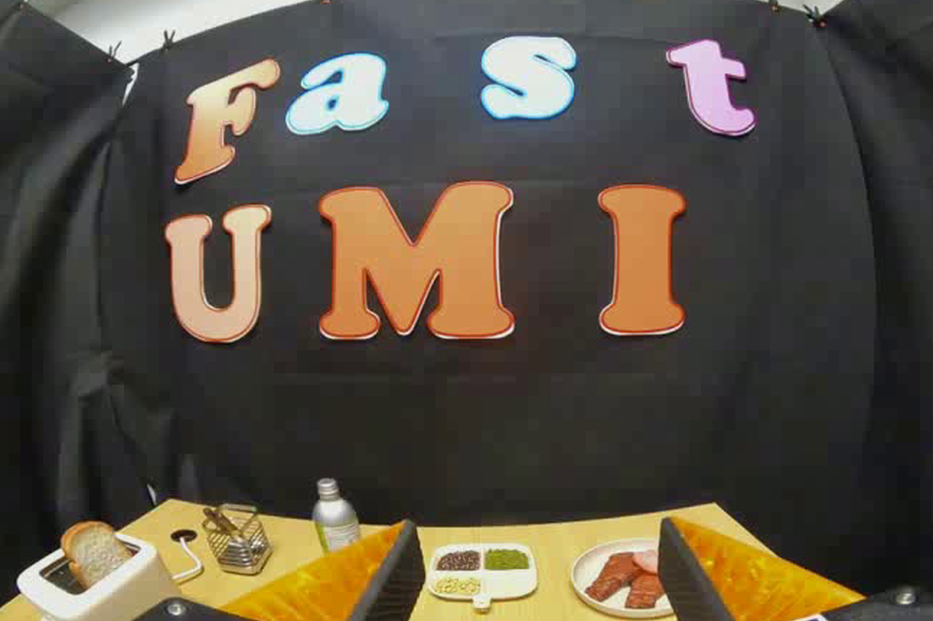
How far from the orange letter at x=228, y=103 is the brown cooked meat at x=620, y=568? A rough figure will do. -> 136 cm
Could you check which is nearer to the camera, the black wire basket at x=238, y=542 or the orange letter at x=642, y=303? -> The black wire basket
